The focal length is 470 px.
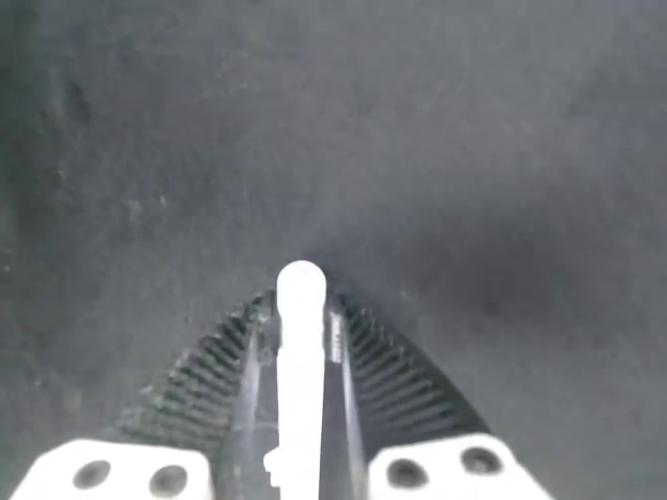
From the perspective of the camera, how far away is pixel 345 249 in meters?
0.123

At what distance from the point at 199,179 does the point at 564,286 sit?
0.097 meters

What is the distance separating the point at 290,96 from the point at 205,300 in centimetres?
6.2

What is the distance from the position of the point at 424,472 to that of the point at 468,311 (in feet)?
0.203

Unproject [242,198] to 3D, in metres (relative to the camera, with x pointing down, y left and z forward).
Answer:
(-0.012, 0.021, 0.117)

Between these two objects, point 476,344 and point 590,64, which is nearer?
point 590,64

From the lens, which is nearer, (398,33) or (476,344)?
(398,33)

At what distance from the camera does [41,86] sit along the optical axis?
107 millimetres

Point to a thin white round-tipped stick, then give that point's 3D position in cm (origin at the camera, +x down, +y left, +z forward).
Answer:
(301, 360), at (3.1, 0.7, 12.9)

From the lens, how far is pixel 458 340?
0.135m

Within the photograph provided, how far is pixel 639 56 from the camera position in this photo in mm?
97

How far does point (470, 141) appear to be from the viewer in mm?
107

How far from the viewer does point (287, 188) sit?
11.5 centimetres

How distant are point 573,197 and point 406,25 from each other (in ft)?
0.184

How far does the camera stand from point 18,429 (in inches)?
6.40

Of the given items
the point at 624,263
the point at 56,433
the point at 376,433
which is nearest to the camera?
the point at 376,433

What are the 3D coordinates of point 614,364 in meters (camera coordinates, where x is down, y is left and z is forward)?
(0.034, -0.082, 0.135)

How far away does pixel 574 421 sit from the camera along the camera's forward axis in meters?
0.147
